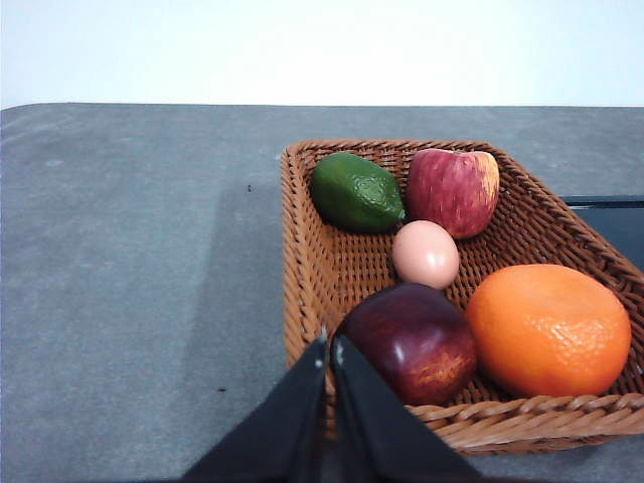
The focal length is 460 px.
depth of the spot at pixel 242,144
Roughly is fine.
About 0.56 m
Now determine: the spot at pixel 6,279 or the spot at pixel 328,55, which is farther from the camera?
The spot at pixel 328,55
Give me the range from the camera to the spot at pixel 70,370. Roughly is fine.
About 0.26 m
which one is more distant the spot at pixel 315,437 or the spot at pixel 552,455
The spot at pixel 552,455
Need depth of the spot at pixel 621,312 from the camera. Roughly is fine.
About 0.22 m
